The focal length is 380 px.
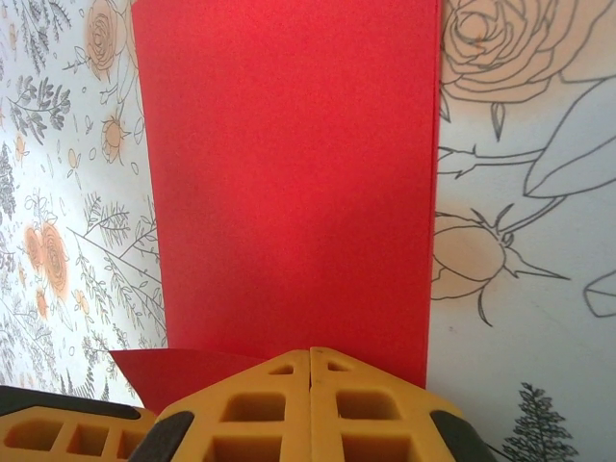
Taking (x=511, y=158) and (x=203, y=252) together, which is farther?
(x=203, y=252)

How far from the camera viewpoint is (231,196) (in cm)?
10.6

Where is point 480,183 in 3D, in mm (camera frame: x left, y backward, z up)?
(-29, -64, 8)

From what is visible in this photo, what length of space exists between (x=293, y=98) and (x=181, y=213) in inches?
2.34

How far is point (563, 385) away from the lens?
0.060 meters

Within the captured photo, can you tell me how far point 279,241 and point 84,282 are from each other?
153 mm

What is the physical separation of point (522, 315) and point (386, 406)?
0.030 m

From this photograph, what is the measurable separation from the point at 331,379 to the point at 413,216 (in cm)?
3.6

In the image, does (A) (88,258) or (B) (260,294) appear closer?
(B) (260,294)

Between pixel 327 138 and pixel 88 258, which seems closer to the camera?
pixel 327 138

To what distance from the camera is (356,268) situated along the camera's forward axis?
82 mm

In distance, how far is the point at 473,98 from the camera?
0.207 ft

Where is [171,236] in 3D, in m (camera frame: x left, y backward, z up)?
(0.048, -0.131, -0.002)

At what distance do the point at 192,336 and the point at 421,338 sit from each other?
3.40 inches

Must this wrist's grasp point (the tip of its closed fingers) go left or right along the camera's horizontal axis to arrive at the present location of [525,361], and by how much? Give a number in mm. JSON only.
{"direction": "right", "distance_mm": 36}

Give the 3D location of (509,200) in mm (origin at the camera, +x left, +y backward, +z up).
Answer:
(-33, -62, 5)

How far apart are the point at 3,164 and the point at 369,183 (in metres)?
0.312

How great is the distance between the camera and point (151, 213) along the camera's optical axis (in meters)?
0.140

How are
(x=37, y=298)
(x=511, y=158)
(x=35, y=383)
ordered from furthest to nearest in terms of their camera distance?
(x=35, y=383), (x=37, y=298), (x=511, y=158)

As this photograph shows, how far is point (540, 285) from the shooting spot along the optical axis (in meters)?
0.060

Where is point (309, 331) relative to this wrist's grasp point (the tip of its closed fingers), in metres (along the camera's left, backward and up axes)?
(0.000, -0.001, 0.009)

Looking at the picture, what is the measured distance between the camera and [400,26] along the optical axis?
6.8cm

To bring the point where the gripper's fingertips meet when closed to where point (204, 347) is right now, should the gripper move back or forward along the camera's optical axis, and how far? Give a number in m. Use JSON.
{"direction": "forward", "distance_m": 0.034}

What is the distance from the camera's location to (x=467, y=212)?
0.066 meters

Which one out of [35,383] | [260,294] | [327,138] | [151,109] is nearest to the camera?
[327,138]

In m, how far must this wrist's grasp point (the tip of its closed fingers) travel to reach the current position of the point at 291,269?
0.025

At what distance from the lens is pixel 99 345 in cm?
19.6
